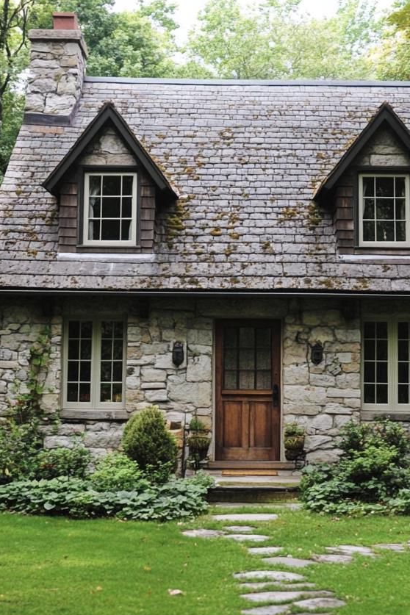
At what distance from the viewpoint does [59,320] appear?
13.2 meters

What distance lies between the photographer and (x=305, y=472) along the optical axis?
40.1 feet

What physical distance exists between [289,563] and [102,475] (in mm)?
4099

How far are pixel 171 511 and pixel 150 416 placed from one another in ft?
6.59

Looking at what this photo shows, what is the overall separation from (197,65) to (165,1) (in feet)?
11.3

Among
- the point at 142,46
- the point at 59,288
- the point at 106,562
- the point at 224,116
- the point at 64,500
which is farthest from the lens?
the point at 142,46

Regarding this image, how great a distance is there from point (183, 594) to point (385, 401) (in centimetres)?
711

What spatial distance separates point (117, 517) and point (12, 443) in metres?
2.65

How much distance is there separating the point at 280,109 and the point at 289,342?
16.2 feet

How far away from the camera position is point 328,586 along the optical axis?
6.89m

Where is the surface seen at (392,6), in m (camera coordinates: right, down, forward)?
(6.13, -9.84, 27.68)

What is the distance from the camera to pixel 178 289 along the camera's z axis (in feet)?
41.9

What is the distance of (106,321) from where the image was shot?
13.5 m

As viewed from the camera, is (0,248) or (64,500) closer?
(64,500)

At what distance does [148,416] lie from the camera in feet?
40.0

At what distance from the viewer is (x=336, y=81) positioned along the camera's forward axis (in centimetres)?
1646

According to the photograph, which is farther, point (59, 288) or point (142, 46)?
point (142, 46)

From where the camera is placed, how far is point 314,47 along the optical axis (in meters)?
37.6

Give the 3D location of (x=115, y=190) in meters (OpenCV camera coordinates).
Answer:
(-1.41, -1.85, 13.71)

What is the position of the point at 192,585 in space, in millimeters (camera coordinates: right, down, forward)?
(-102, 2247, 7038)

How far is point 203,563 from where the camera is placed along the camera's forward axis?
787 centimetres

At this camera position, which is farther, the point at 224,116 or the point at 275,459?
the point at 224,116

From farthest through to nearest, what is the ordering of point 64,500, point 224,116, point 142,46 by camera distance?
point 142,46, point 224,116, point 64,500
